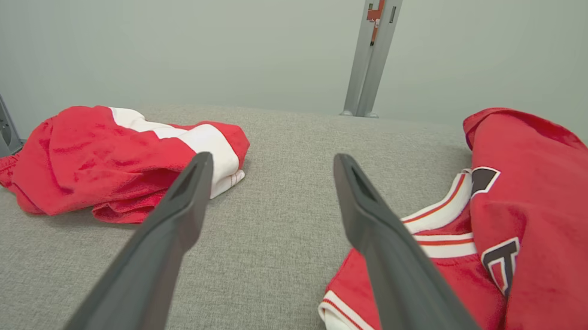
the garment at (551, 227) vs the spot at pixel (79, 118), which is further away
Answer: spot at pixel (79, 118)
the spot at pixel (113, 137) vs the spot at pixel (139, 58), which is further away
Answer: spot at pixel (139, 58)
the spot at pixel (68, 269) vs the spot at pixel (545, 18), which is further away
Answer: spot at pixel (545, 18)
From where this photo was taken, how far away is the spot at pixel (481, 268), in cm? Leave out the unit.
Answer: 23.0
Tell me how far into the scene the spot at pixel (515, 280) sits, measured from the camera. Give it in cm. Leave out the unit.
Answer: 20.1
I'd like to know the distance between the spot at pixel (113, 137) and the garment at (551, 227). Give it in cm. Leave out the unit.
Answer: 37.6
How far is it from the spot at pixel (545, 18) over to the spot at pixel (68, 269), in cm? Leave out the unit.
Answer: 96.1
